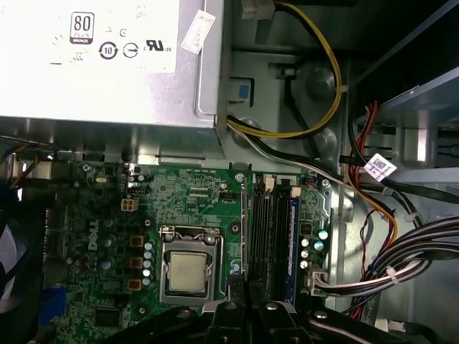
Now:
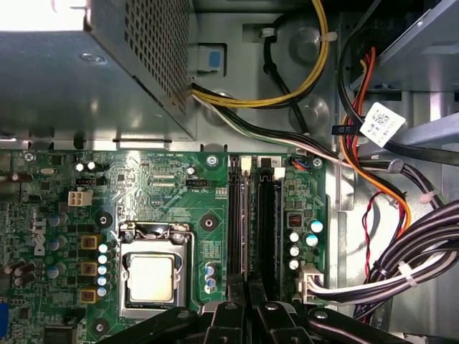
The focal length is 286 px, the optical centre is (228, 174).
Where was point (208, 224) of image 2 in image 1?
[234, 229]
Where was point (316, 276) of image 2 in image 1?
[322, 274]
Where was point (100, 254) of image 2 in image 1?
[145, 250]
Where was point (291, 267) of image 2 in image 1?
[301, 267]
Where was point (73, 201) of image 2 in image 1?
[125, 207]
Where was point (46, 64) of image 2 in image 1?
[168, 133]
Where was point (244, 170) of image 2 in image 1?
[267, 188]
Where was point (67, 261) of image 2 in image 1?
[115, 255]
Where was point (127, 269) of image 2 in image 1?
[167, 263]
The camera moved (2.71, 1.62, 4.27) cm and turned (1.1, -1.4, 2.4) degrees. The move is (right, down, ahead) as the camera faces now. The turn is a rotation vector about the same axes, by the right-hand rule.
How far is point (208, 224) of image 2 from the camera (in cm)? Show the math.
In image 1: (234, 229)
Lens distortion: small
With the camera's turn undone = (234, 229) rotated by (-1.1, 1.4, -2.4) degrees = (243, 234)
Shift in x = 243 - 208 = 35 px
Pixels from centre = 243 - 228 = 15 px
Depth = (focal length * move right - pixels from centre * move ahead) / shift = (286 * 2.71 - 15 * 4.27) / 35 = (775.06 - 64.05) / 35 = 711.01 / 35 = 20.3 cm
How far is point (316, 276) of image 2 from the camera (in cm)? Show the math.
In image 1: (322, 274)
Lens distortion: small
With the camera's turn undone = (322, 274) rotated by (-1.1, 1.4, -2.4) degrees = (335, 277)
Shift in x = 335 - 316 = 19 px
Pixels from centre = 335 - 228 = 107 px
Depth = (focal length * move right - pixels from centre * move ahead) / shift = (286 * 2.71 - 107 * 4.27) / 19 = (775.06 - 456.89) / 19 = 318.17 / 19 = 16.7 cm
